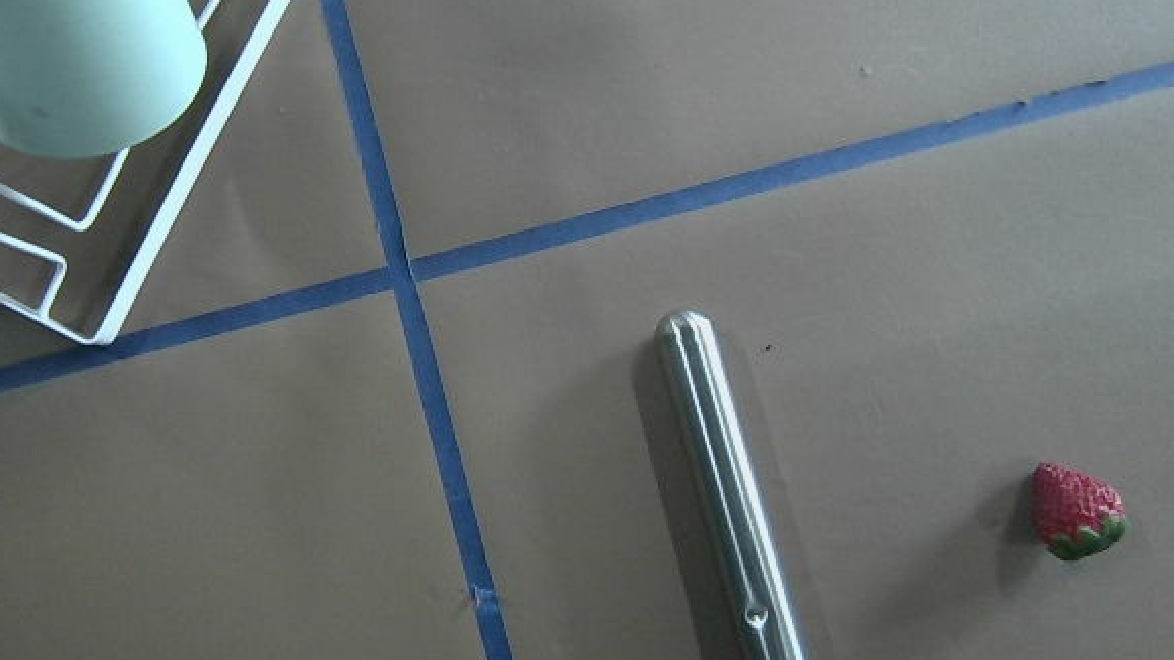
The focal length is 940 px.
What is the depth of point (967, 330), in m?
0.38
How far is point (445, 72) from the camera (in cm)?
39.1
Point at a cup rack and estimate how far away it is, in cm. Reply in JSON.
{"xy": [116, 252], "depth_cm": 38.3}
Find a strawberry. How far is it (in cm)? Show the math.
Location: (1075, 508)
Endpoints: (1078, 472), (1078, 559)
Size in the image = 559 − 472 = 87 px
Real size ≈ 3.3 cm
Depth = focal length × real size / size in the image = 940 × 3.3 / 87 = 35.7 cm
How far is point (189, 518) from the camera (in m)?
0.38
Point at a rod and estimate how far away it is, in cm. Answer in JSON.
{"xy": [748, 555], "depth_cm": 35.8}
